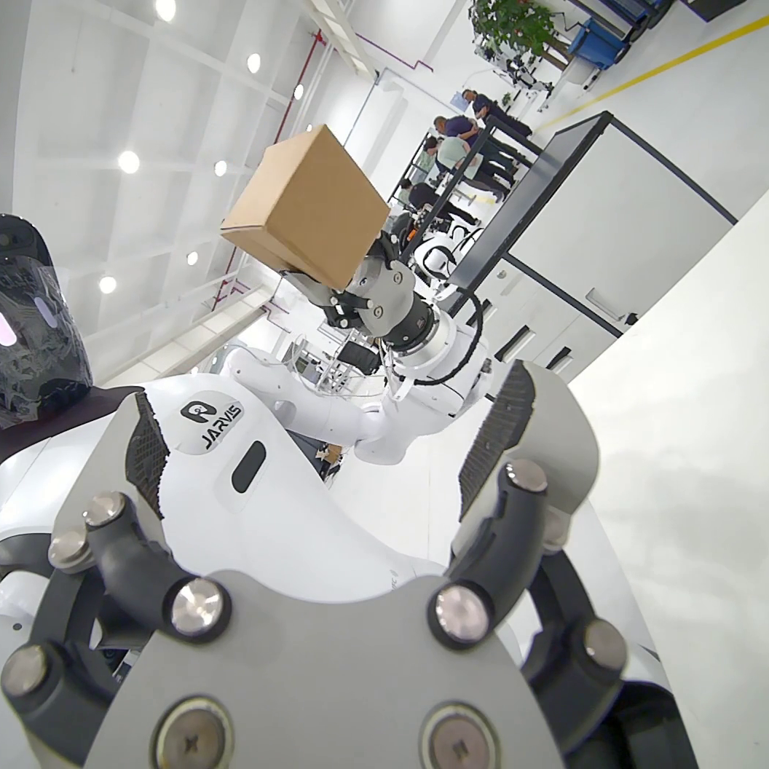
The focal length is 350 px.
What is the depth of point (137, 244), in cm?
472.0
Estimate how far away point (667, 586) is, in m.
0.358
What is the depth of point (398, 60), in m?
5.853
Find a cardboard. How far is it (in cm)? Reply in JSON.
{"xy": [307, 212], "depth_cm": 23.7}
